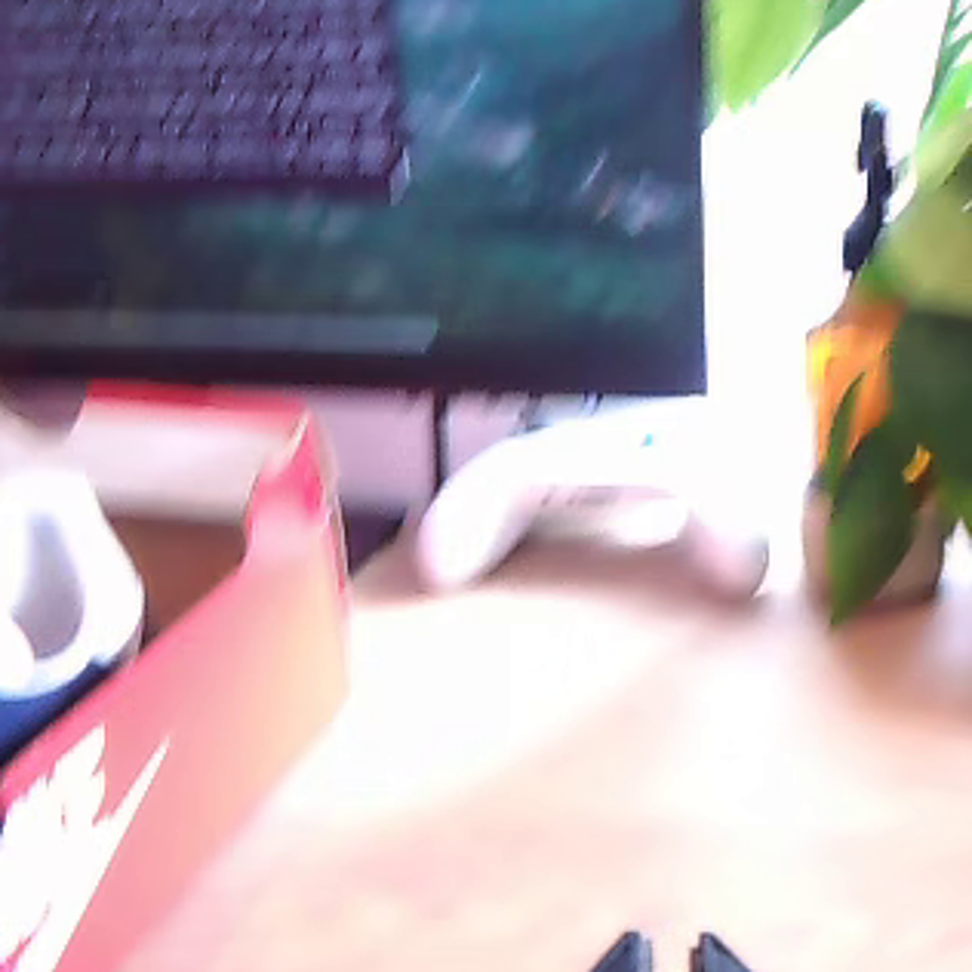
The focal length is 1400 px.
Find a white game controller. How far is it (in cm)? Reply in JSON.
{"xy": [610, 459], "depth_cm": 61.2}
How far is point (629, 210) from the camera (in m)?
0.443
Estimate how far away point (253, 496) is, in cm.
44.2
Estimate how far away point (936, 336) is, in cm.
43.8
